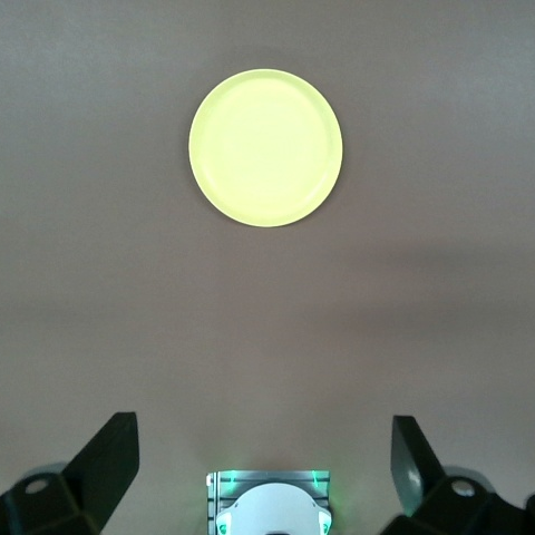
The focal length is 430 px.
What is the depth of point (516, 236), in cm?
58.9
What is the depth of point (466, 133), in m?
0.544
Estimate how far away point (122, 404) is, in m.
0.623
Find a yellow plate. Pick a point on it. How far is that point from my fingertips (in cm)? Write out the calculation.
Where the fingertips would meet: pixel (269, 426), depth ~ 16.4 cm
Yellow plate: pixel (264, 138), depth ~ 52.7 cm
Ahead = object depth - fingertip depth = 52.7 - 16.4 = 36.3 cm
Right of the fingertips ~ -3.0 cm
Down from the fingertips ~ -21.9 cm
Total distance = sqrt(ahead**2 + right**2 + down**2) = sqrt(36.3**2 + (-3.0)**2 + (-21.9)**2) = 42.5 cm
